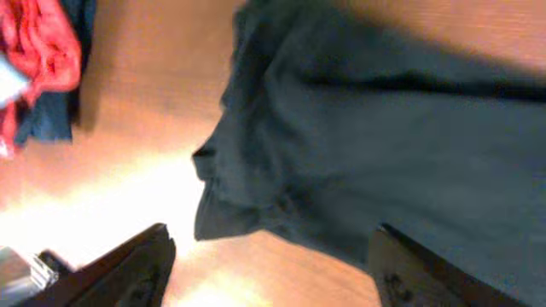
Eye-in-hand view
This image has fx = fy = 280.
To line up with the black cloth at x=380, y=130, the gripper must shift right.
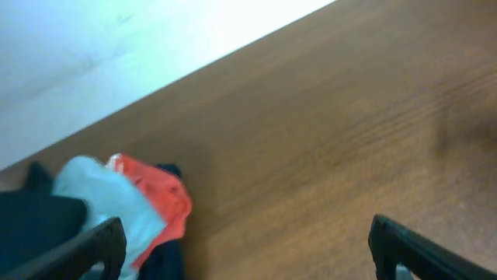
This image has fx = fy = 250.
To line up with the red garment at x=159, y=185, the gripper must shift left.
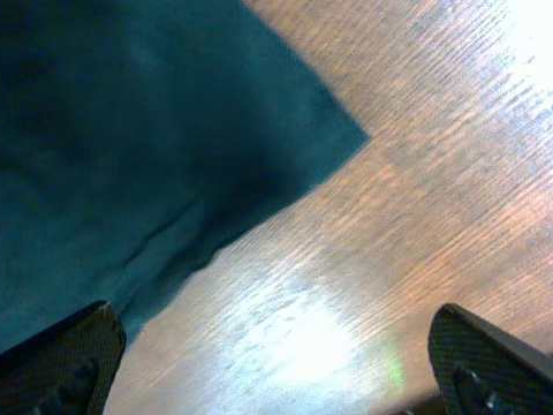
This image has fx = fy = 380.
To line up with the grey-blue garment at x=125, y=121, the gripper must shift left.
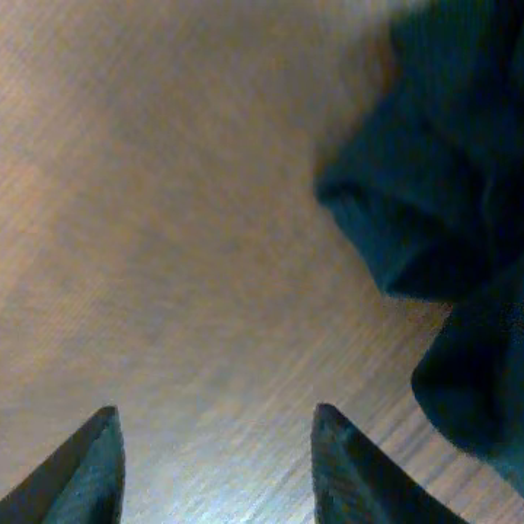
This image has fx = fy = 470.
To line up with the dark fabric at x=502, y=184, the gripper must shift right.
